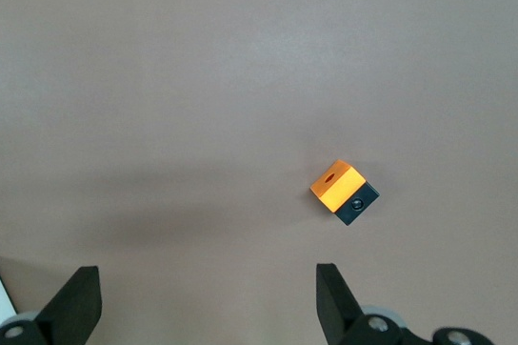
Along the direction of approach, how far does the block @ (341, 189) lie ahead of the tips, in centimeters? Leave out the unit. 39.8
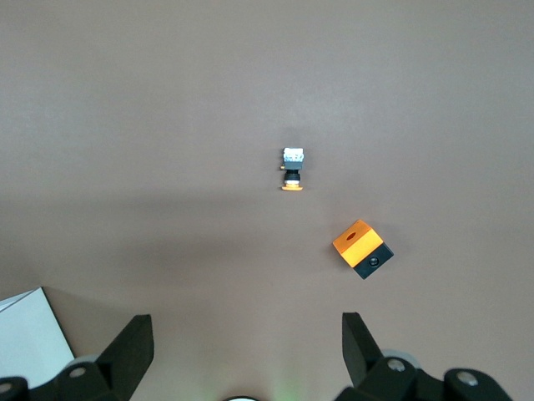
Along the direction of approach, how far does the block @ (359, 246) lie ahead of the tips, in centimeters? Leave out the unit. 39.2
